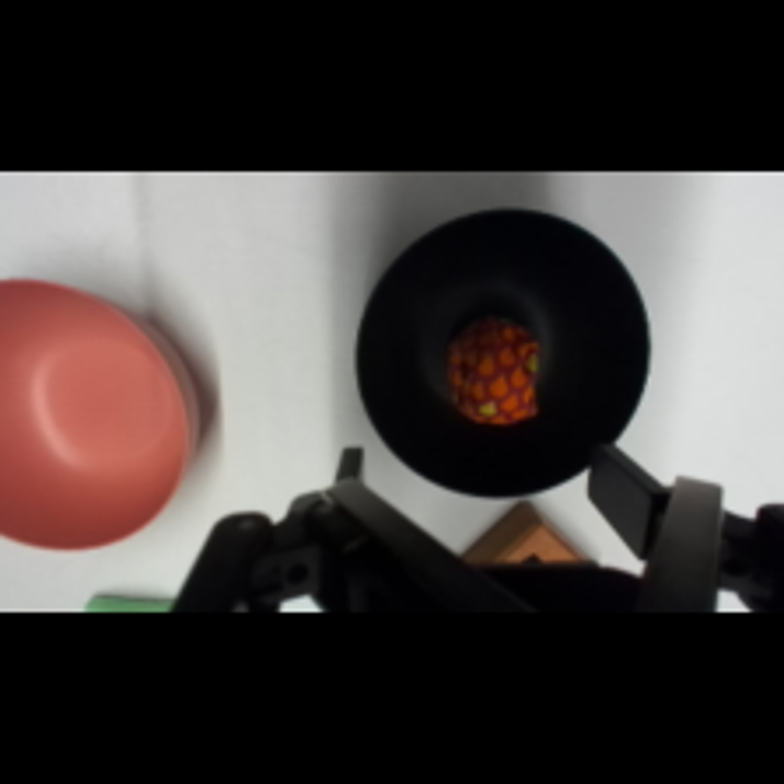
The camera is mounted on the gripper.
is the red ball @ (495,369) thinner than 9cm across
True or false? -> True.
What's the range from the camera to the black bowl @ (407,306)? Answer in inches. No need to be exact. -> ~12in.
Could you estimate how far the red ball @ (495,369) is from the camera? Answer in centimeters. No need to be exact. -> ~28cm.
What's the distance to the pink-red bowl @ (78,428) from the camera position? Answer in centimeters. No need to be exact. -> ~32cm.
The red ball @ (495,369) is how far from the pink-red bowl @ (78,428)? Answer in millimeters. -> ~314mm.
